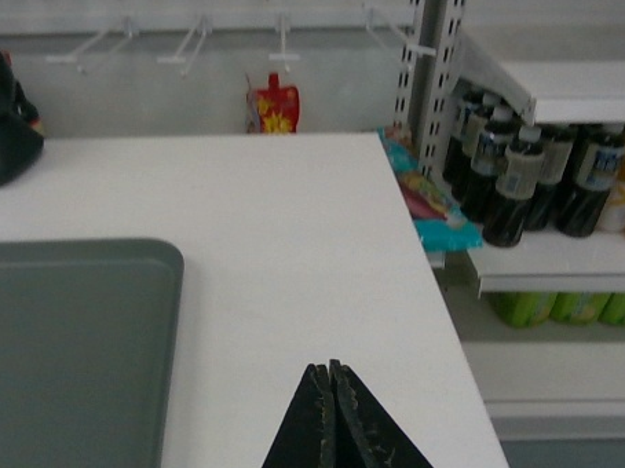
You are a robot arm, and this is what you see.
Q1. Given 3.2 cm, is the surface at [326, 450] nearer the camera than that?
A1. No

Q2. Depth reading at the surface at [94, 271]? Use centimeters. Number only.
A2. 39.8

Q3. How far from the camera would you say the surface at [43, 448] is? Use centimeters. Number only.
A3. 28.0

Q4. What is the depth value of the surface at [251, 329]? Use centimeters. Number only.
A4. 36.4

